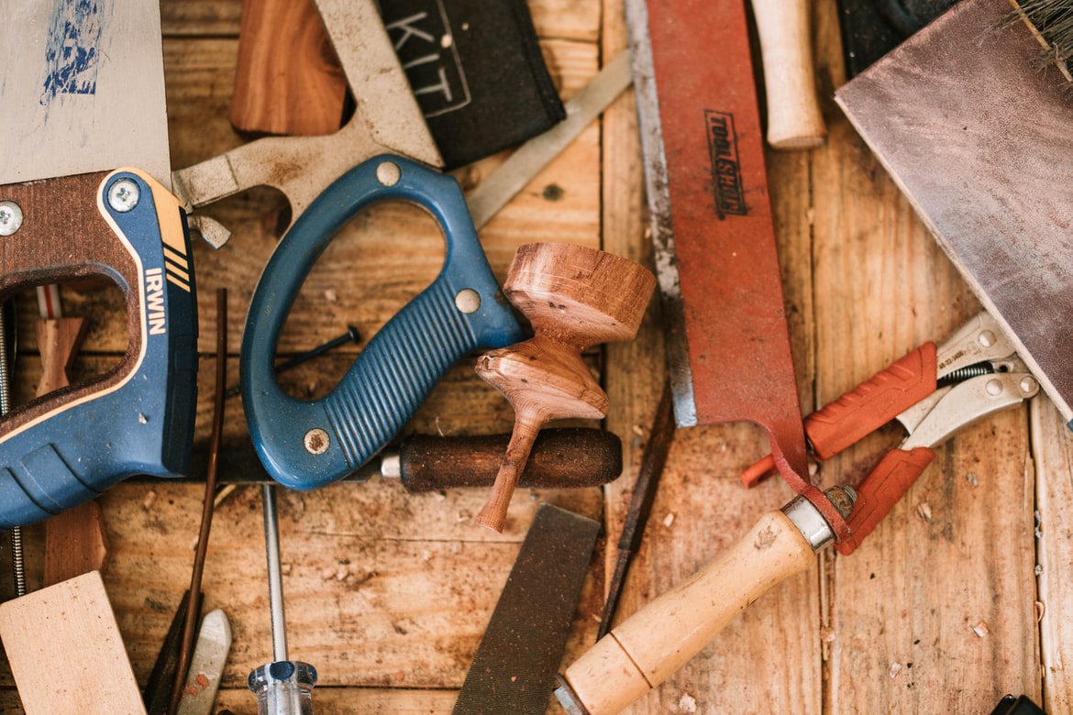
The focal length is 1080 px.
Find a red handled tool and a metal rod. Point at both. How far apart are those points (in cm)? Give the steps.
Red handled tool: pixel (920, 410), depth ~ 41.7 cm
Metal rod: pixel (273, 573), depth ~ 41.7 cm
Difference in the image plane ~ 25.7 cm
Depth difference = 41.7 - 41.7 = 0.0 cm
Total distance = sqrt(difference in the image plane**2 + depth difference**2) = sqrt(25.7**2 + 0.0**2) = 25.7 cm
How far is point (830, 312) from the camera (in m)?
0.443
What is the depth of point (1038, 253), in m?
0.405
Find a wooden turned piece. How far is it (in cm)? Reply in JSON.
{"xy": [558, 344], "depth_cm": 39.2}
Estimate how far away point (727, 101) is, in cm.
43.2
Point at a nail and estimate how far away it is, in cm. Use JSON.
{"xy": [311, 354], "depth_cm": 43.0}
